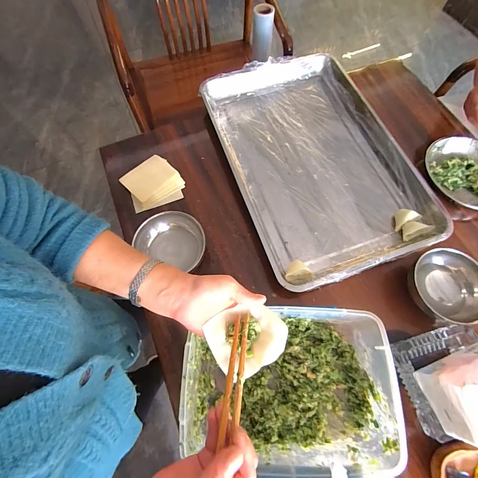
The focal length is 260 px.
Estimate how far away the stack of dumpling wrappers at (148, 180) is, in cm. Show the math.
Opposite edges: (133, 205), (182, 178)
Actual size ≈ 13.2 cm
Size in pixels = sqrt((182 - 133)^2 + (205 - 178)^2) = 56 px
Distance from the camera = focal length * actual size / size in pixels = 260 * 13.2 / 56 = 61.3 cm
